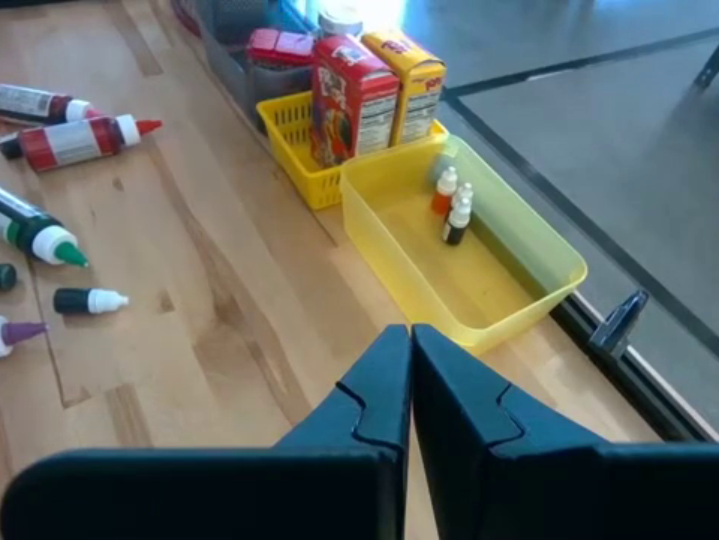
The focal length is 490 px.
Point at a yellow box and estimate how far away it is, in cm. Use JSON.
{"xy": [405, 65], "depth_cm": 39.3}
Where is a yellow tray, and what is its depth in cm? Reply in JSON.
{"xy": [474, 261], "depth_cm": 43.7}
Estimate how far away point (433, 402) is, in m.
0.086
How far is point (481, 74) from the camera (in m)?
2.294
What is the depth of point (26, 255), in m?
0.382
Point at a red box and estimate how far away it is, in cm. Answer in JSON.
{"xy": [349, 90], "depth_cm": 39.0}
